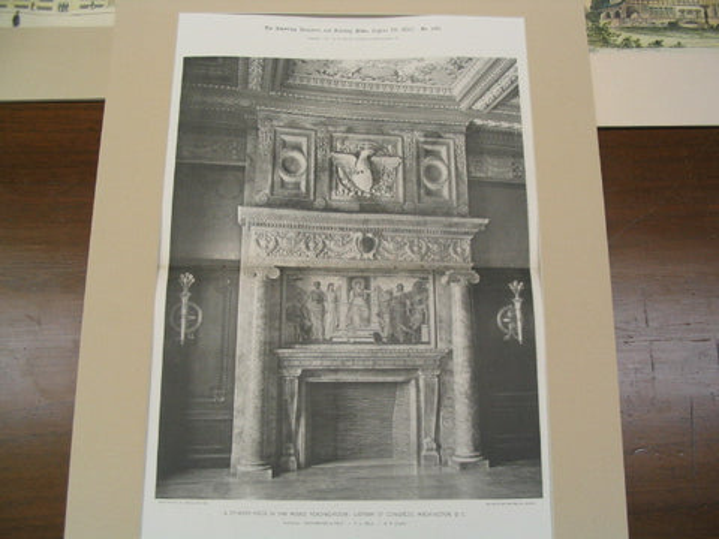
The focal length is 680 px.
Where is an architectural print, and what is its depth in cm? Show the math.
Position in the image: (351, 285)
Opposite edges: (348, 497), (351, 60)
Apparent size = √((351 − 348)² + (497 − 60)²) = 437 px
Physical size ≈ 35.0 cm
Depth = focal length × physical size / apparent size = 680 × 35.0 / 437 = 54.5 cm
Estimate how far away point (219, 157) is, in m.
0.549
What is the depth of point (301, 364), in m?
0.532
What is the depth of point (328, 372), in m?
0.538
